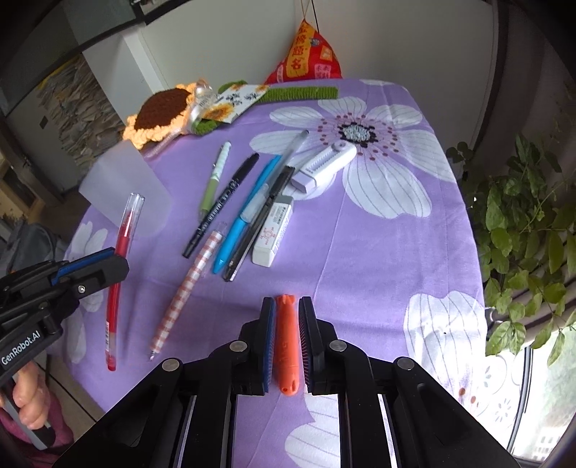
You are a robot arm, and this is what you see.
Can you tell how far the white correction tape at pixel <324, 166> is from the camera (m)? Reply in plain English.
From where the picture was taken, the white correction tape at pixel <324, 166> is about 0.197 meters away.

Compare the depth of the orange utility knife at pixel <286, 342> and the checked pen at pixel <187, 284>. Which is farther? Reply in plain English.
Given the orange utility knife at pixel <286, 342> and the checked pen at pixel <187, 284>, the farther one from the lens is the checked pen.

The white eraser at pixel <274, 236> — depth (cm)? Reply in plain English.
In this image, the depth of the white eraser at pixel <274, 236> is roughly 17.4 centimeters.

